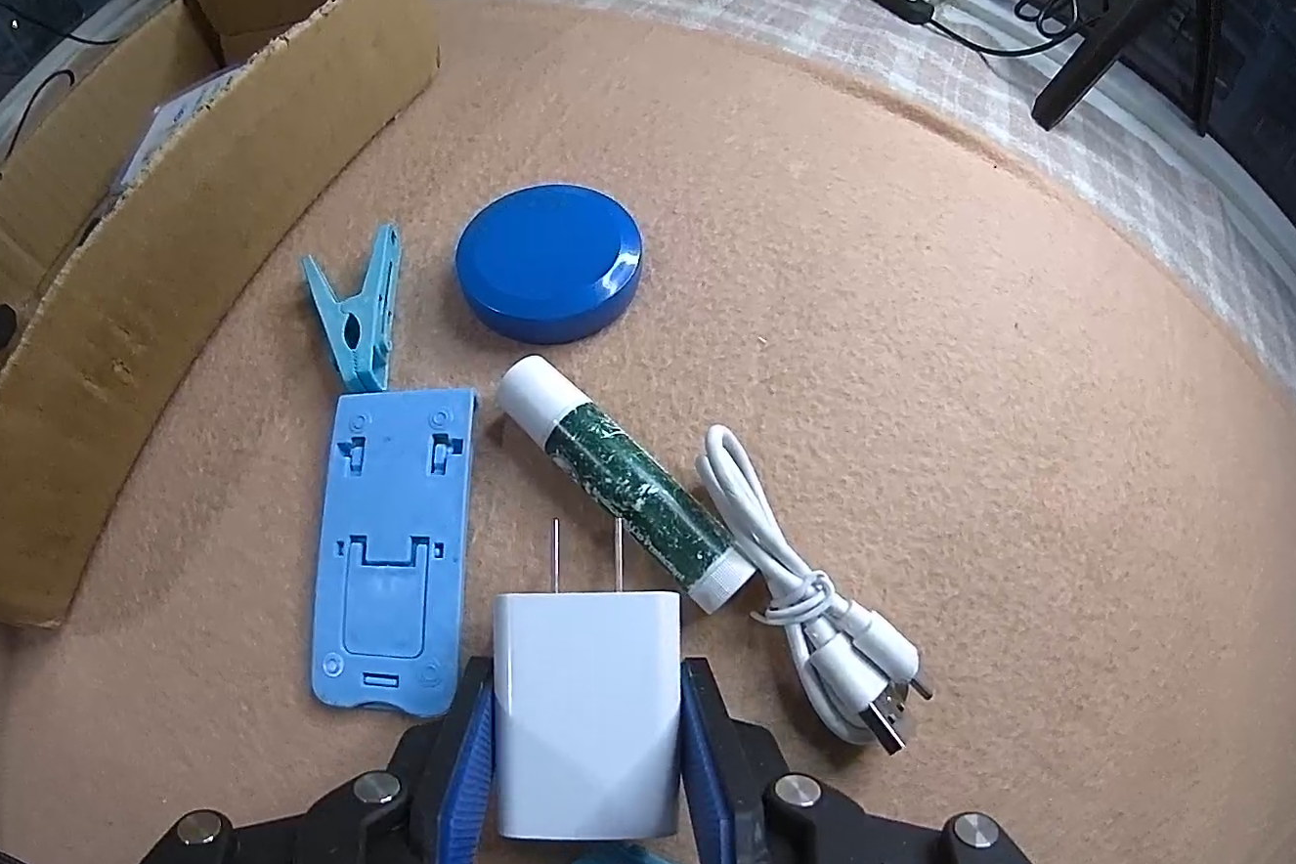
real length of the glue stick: 0.07 m
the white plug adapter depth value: 0.10 m
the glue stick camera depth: 0.13 m
